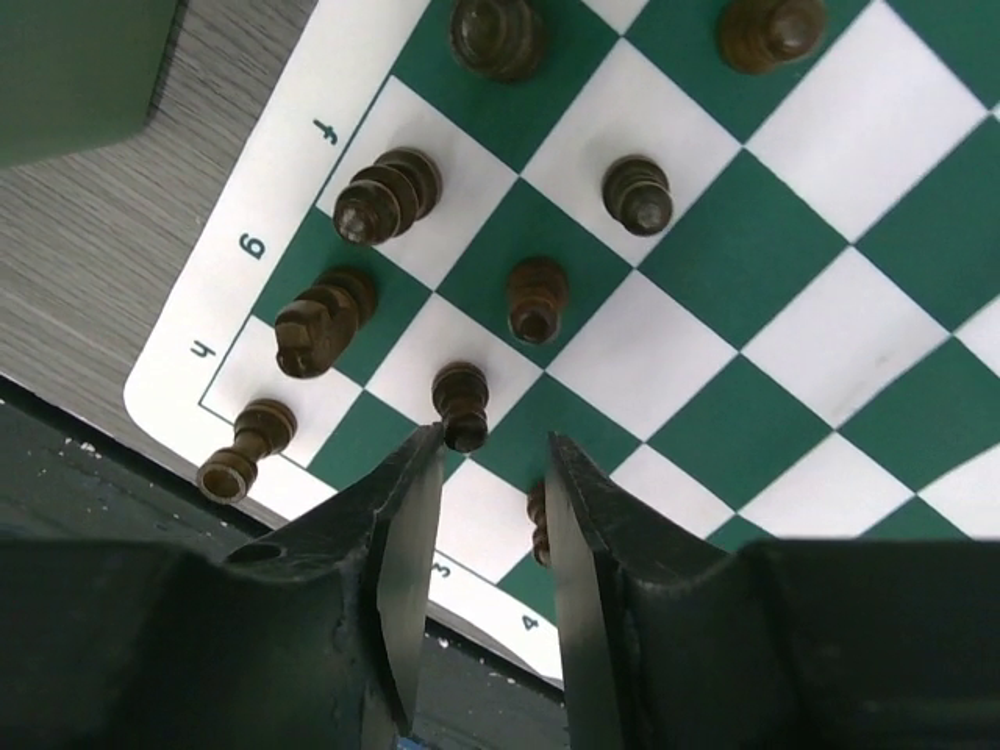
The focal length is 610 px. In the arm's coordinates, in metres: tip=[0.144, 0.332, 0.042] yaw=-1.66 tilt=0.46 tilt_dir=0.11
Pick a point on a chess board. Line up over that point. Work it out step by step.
Chess board: pixel (775, 366)
Where the gripper would land: (497, 418)
Gap right in the picture ≈ 0.073 m
Gap up in the picture ≈ 0.014 m
Picture right, in the arm's axes = (cos(yaw), sin(yaw)) = (cos(-1.66), sin(-1.66)) = (-0.089, -0.996)
Picture up, in the arm's axes = (-sin(yaw), cos(yaw)) = (0.996, -0.089)
Move = gap right × picture right + gap up × picture up = 0.073 × (-0.089, -0.996) + 0.014 × (0.996, -0.089) = (0.007, -0.074) m
New position = tip + move = (0.144, 0.332) + (0.007, -0.074) = (0.151, 0.258) m
Length of the move = √(0.007² + (-0.074)²) = 0.074 m
Lined up before the move (within 0.02 m)? 0.074 ≥ 0.02, so no
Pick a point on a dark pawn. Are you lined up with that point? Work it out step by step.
Dark pawn: pixel (266, 428)
Where the gripper would land: (497, 418)
Gap right in the picture ≈ -0.065 m
Gap up in the picture ≈ -0.007 m
Picture right, in the arm's axes = (cos(yaw), sin(yaw)) = (cos(-1.66), sin(-1.66)) = (-0.089, -0.996)
Picture up, in the arm's axes = (-sin(yaw), cos(yaw)) = (0.996, -0.089)
Move = gap right × picture right + gap up × picture up = -0.065 × (-0.089, -0.996) + (-0.007) × (0.996, -0.089) = (-0.001, 0.065) m
New position = tip + move = (0.144, 0.332) + (-0.001, 0.065) = (0.143, 0.397) m
Length of the move = √((-0.001)² + 0.065²) = 0.065 m
Lined up (within 0.02 m)? 0.065 ≥ 0.02, so no
